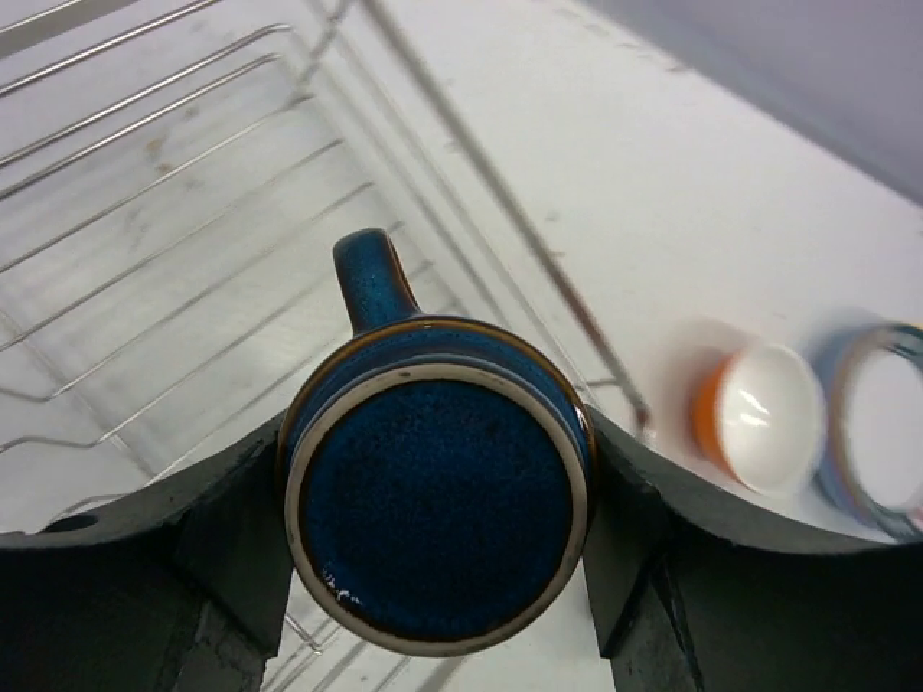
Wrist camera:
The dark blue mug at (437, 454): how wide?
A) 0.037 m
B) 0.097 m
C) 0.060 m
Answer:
C
